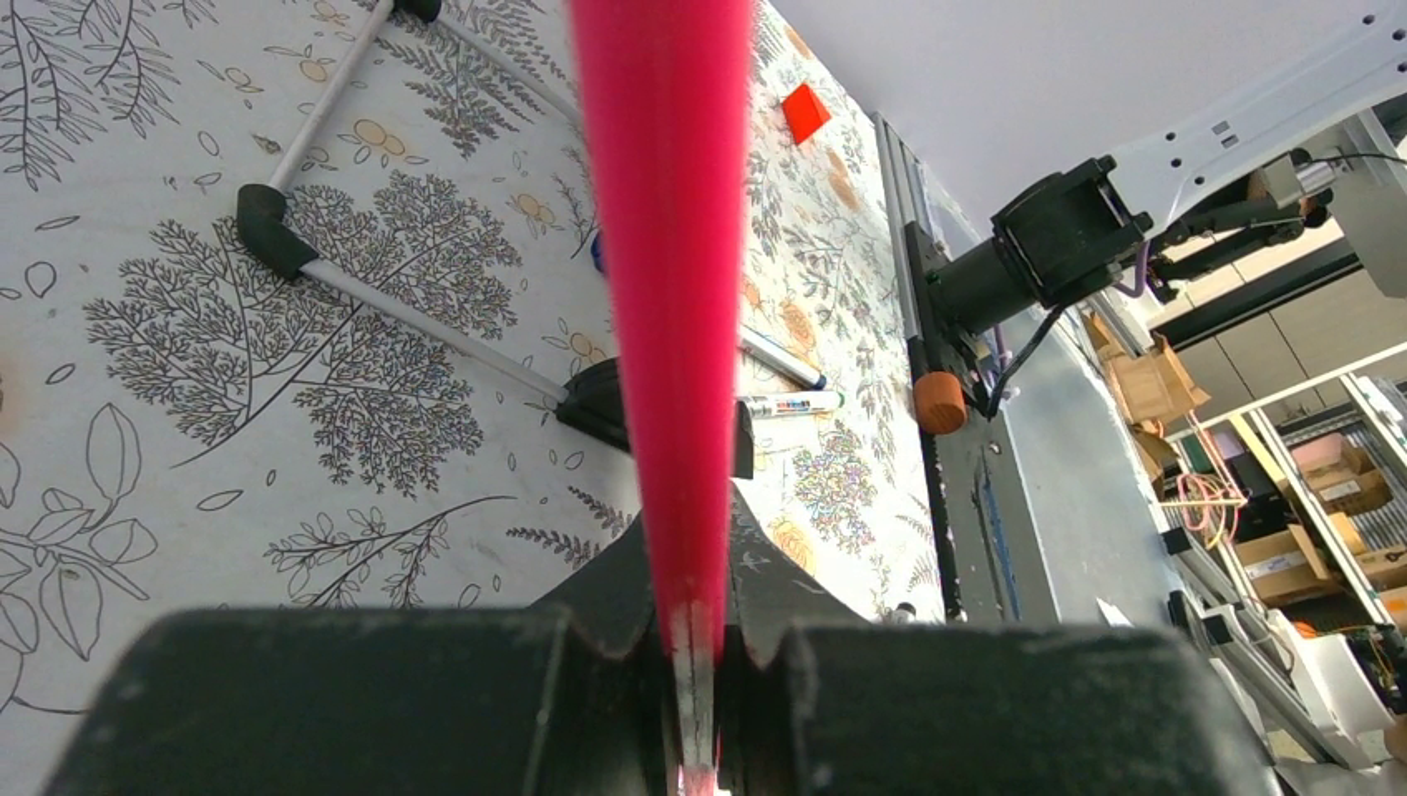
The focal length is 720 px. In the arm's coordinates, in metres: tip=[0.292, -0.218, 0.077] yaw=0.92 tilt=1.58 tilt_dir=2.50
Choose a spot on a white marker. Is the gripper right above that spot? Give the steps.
White marker: pixel (788, 405)
Where the gripper would land: (518, 603)
Error right in the picture ≈ 0.107 m
Error up in the picture ≈ 0.125 m
Picture right, in the arm's axes = (cos(yaw), sin(yaw)) = (cos(0.92), sin(0.92)) = (0.606, 0.796)
Picture up, in the arm's axes = (-sin(yaw), cos(yaw)) = (-0.796, 0.606)
Move = error right · picture right + error up · picture up = 0.107 · (0.606, 0.796) + 0.125 · (-0.796, 0.606) = (-0.035, 0.161) m
New position = tip + move = (0.292, -0.218) + (-0.035, 0.161) = (0.257, -0.057) m
Distance to move = √((-0.035)² + 0.161²) = 0.165 m
Lined up (within 0.02 m)? 0.165 ≥ 0.02, so no
